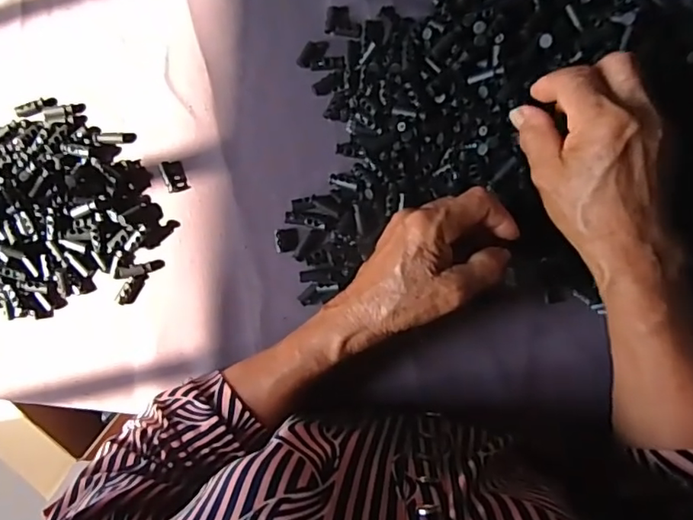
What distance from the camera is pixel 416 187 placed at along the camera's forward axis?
16.80 inches

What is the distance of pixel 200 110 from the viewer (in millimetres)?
422

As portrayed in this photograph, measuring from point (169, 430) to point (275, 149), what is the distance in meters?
0.222

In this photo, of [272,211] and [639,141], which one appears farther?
[272,211]

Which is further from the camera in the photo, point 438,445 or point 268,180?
point 268,180

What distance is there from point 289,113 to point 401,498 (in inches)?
11.03

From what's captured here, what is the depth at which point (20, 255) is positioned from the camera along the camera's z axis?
0.385 metres

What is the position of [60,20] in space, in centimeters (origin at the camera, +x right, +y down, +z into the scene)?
(-22.9, -19.4, 41.4)

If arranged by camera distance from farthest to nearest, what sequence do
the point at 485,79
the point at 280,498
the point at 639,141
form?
the point at 485,79, the point at 639,141, the point at 280,498

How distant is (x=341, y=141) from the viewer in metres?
0.426

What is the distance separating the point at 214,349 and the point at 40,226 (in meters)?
0.164

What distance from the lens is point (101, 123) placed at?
0.412m

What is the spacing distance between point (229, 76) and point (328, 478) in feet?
0.994

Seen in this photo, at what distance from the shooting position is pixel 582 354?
441 millimetres

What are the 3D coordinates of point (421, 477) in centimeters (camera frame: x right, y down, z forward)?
(3.9, 11.9, 30.8)

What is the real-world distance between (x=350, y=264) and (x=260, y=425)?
135mm

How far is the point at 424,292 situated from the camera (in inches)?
13.89

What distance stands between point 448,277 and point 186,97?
0.789ft

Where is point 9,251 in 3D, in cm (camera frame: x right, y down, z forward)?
(-25.8, -0.8, 38.1)

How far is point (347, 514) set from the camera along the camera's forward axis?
0.848 ft

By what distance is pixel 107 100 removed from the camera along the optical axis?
0.414 m

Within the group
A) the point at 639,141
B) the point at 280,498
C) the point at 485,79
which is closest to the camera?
the point at 280,498
